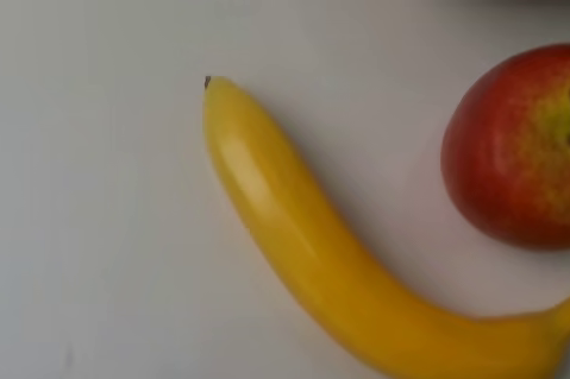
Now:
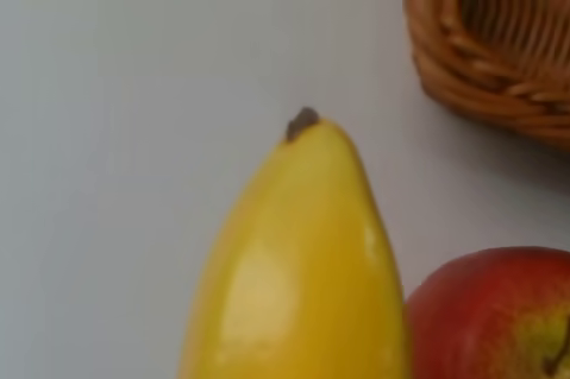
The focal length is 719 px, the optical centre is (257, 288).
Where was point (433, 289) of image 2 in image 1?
[463, 109]
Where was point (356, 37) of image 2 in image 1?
out of view
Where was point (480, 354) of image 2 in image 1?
[508, 145]
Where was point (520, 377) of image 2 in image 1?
[547, 153]
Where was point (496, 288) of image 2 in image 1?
[509, 88]
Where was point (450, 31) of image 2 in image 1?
out of view
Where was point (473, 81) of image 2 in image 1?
out of view
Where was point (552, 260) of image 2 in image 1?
[553, 51]
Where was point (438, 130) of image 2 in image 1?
out of view
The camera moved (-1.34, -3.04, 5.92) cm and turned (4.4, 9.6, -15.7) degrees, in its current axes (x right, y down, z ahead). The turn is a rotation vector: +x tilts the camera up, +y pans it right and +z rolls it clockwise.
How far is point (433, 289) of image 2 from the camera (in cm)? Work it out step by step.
Same point in image 1: (463, 109)
Lens distortion: small
With the camera's turn undone = (463, 109) rotated by (-4.4, -9.6, 15.7) degrees = (368, 215)
Shift in y = 215 - 289 = -74 px
Pixels from centre = 215 - 288 = -73 px
Depth = (focal length * move down - pixels from centre * move ahead) / shift = (719 * (-3.04) - (-73) * 5.92) / (-74) = (-2185.76 - (-432.16)) / (-74) = -1753.6 / (-74) = 23.7 cm
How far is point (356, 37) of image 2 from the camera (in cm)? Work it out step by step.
Same point in image 1: out of view, so can't triangulate
Depth by eye: about 27.8 cm
